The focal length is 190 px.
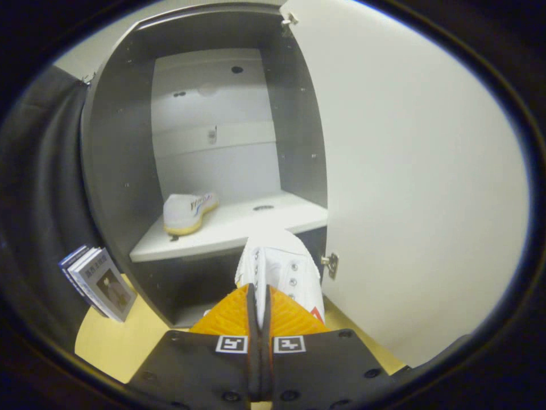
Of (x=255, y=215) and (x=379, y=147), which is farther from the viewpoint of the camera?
(x=255, y=215)

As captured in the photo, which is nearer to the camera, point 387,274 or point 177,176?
point 387,274

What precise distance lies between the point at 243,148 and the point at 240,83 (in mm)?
239

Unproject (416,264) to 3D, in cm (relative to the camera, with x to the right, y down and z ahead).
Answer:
(16.6, 7.4, 15.5)

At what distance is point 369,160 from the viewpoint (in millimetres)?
200

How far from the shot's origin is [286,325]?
0.266 ft

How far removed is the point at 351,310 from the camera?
265 mm

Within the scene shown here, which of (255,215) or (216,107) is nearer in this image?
(255,215)

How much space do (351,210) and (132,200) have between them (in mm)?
359

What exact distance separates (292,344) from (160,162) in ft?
1.650

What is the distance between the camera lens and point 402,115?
5.27 inches

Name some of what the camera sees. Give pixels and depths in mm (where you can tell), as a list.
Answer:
- white shoe (280, 267)
- door (416, 171): 144 mm
- open cabinet (120, 171): 224 mm
- shelved shoe (187, 212): 265 mm
- white shelf (234, 228): 296 mm

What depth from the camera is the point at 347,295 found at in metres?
0.275

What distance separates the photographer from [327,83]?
0.722 ft

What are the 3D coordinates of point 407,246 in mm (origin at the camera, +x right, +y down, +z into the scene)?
(155, 51, 168)

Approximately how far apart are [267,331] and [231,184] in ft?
1.496

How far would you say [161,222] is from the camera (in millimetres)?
339

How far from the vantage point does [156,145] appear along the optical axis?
0.394 m
